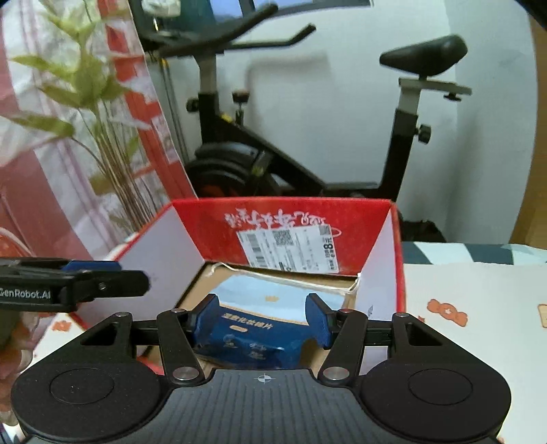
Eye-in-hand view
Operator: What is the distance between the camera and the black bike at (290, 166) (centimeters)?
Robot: 76.9 centimeters from the camera.
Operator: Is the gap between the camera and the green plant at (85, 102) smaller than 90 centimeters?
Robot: yes
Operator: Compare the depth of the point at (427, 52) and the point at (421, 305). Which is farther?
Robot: Farther: the point at (427, 52)
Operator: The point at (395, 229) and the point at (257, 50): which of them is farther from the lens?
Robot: Probably the point at (257, 50).
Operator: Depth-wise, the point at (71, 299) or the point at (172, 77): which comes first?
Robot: The point at (71, 299) is nearer the lens.
